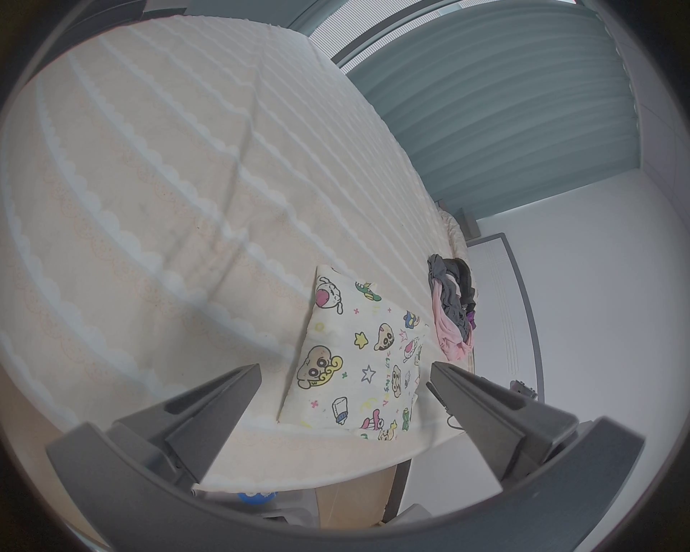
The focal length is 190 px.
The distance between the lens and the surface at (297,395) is 16.3 centimeters.
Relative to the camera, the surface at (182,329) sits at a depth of 11.9 centimeters.
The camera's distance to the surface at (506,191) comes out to 126.1 centimeters.
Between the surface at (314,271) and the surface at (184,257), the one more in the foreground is the surface at (184,257).
